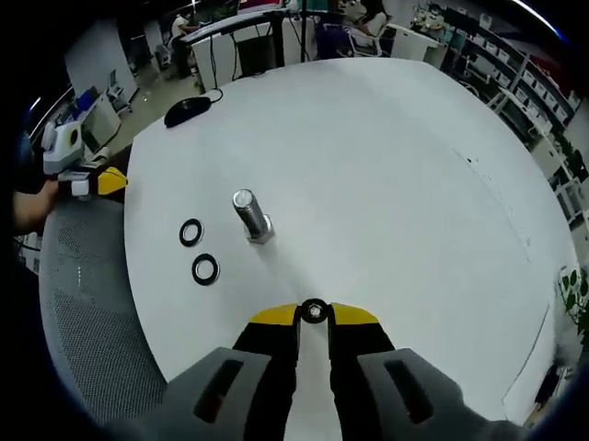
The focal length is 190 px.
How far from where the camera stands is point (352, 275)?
0.189 meters

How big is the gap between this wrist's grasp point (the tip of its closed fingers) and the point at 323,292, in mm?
57

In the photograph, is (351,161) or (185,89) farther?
(185,89)

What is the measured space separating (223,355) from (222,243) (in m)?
0.164

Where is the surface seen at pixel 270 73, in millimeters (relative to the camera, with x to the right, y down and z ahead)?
(-96, -389, 400)

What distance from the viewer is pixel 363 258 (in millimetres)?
196

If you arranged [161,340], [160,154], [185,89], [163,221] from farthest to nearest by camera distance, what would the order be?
[185,89]
[160,154]
[163,221]
[161,340]

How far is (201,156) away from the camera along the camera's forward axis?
26.4 cm

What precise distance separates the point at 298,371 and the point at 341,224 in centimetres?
16.4

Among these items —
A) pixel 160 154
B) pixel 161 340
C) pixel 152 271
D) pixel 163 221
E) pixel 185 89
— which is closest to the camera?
pixel 161 340

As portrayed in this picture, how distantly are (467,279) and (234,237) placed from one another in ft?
0.974

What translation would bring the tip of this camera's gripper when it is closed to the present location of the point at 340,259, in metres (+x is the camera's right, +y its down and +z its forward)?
(0.024, -0.014, 0.069)

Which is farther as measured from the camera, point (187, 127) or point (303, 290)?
point (187, 127)

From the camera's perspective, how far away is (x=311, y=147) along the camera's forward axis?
0.869 ft

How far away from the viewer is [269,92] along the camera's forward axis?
1.133 feet

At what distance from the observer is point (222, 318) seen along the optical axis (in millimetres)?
168

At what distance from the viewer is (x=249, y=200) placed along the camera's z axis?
147 millimetres

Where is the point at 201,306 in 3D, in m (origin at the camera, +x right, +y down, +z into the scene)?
(-0.113, 0.093, 0.172)

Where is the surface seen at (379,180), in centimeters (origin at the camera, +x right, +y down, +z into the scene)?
(9.6, -5.2, 24.0)

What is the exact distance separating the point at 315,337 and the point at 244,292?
0.274 feet

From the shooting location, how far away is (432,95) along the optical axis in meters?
0.386

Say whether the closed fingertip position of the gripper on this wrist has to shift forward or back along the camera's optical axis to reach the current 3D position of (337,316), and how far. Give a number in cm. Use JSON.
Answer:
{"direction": "back", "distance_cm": 3.8}

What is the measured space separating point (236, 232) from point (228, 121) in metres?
0.223

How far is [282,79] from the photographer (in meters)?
0.375

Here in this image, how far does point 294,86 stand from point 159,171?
1.061ft

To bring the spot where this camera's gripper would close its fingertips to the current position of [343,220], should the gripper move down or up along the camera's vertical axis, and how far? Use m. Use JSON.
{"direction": "up", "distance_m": 0.055}
